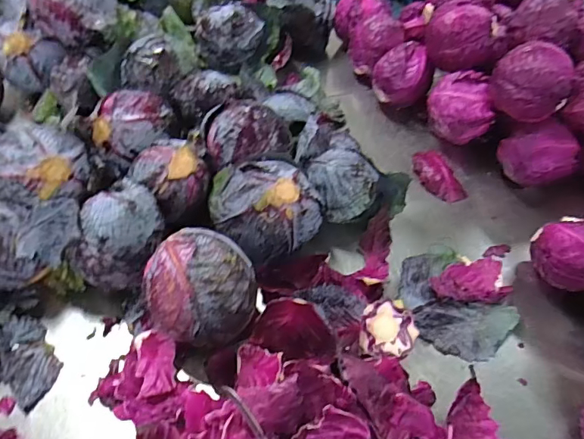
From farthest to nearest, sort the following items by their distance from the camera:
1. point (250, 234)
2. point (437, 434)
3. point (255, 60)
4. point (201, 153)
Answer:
point (255, 60), point (201, 153), point (250, 234), point (437, 434)

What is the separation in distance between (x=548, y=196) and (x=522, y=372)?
316mm

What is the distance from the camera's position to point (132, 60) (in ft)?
2.44

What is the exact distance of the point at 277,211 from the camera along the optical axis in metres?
0.55

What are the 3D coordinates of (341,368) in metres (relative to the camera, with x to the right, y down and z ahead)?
(0.055, 0.164, 0.508)

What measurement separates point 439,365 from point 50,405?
45.1 centimetres

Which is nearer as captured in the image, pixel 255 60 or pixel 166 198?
pixel 166 198

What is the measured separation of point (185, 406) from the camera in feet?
1.57

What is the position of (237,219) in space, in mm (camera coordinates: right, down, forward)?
(-68, 0, 571)

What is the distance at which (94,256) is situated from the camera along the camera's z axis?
0.54 meters

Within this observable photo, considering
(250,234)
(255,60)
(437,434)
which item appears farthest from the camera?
(255,60)

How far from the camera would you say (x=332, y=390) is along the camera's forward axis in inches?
18.83

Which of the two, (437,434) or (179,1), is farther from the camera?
(179,1)

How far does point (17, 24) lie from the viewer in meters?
0.76

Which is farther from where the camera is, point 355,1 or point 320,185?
point 355,1

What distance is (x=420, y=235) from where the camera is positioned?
681mm

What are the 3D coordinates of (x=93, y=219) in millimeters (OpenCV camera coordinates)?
(-234, 0, 542)

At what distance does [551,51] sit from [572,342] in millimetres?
383

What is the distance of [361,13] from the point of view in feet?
2.96

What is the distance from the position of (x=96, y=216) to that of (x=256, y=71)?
44.2 centimetres

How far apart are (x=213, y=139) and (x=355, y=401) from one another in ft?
1.24

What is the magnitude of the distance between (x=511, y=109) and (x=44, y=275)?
26.40 inches

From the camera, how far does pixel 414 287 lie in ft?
1.94
